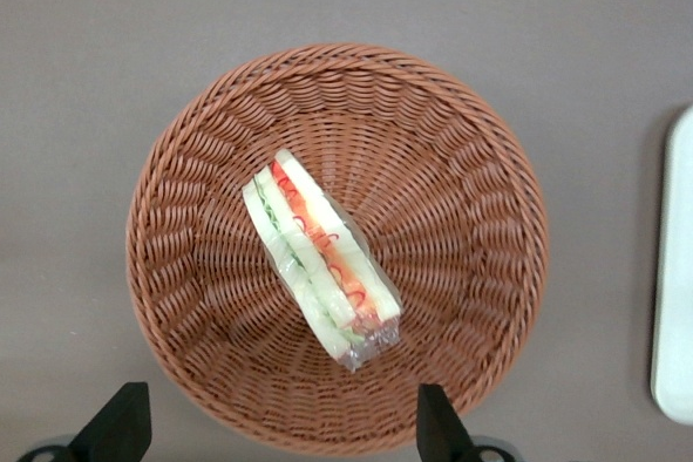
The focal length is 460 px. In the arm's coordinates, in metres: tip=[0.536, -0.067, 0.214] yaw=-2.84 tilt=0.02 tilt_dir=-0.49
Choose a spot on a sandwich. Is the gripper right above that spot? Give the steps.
Sandwich: at (320, 257)
Spot straight below the gripper: (300, 312)
Error right in the picture ≈ 0.011 m
Error up in the picture ≈ 0.028 m
Picture right, in the arm's axes = (cos(yaw), sin(yaw)) = (cos(-2.84), sin(-2.84)) = (-0.955, -0.297)
Picture up, in the arm's axes = (-sin(yaw), cos(yaw)) = (0.297, -0.955)
Move = error right × picture right + error up × picture up = 0.011 × (-0.955, -0.297) + 0.028 × (0.297, -0.955) = (-0.002, -0.030) m
Target = tip + move = (0.536, -0.067) + (-0.002, -0.030) = (0.534, -0.097) m
Distance to move = √((-0.002)² + (-0.030)²) = 0.030 m
Lined up (within 0.02 m)? 0.030 ≥ 0.02, so no
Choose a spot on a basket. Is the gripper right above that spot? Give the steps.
Basket: at (459, 297)
Spot straight below the gripper: (300, 312)
Error right in the picture ≈ 0.120 m
Error up in the picture ≈ -0.021 m (measured in the arm's xy plane; from this camera angle, the point appears above the landing spot)
Picture right, in the arm's axes = (cos(yaw), sin(yaw)) = (cos(-2.84), sin(-2.84)) = (-0.955, -0.297)
Picture up, in the arm's axes = (-sin(yaw), cos(yaw)) = (0.297, -0.955)
Move = error right × picture right + error up × picture up = 0.120 × (-0.955, -0.297) + (-0.021) × (0.297, -0.955) = (-0.121, -0.016) m
Target = tip + move = (0.536, -0.067) + (-0.121, -0.016) = (0.415, -0.083) m
Distance to move = √((-0.121)² + (-0.016)²) = 0.122 m
Lined up (within 0.02 m)? 0.122 ≥ 0.02, so no
